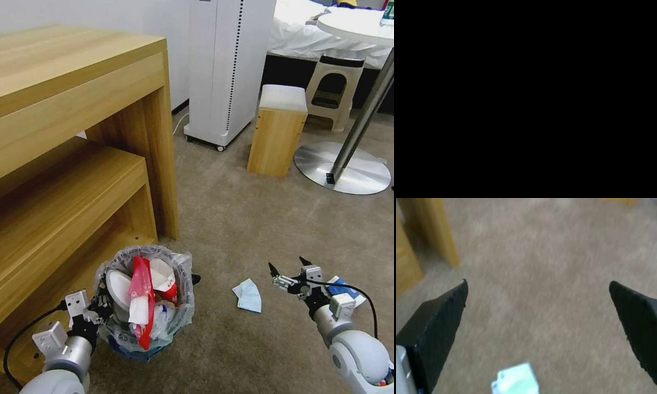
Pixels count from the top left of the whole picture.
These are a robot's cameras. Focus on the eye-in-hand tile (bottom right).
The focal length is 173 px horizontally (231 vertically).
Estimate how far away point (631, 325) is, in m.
0.102
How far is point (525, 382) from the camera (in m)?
0.333
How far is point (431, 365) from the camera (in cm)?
7.9
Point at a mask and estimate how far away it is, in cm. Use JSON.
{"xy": [516, 385], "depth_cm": 32.5}
